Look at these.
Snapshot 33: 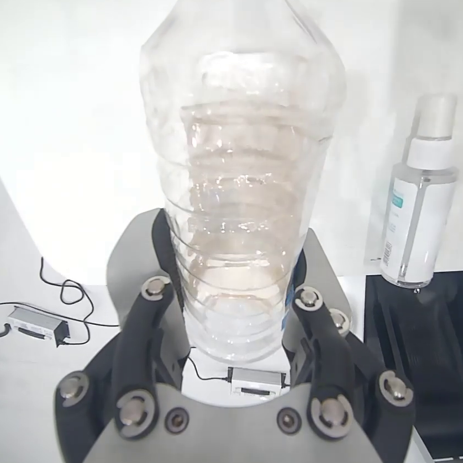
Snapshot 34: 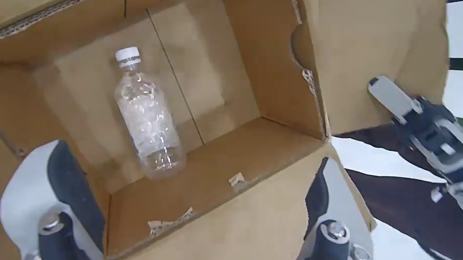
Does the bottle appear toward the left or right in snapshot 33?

Right

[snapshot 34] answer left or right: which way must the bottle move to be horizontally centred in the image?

Right

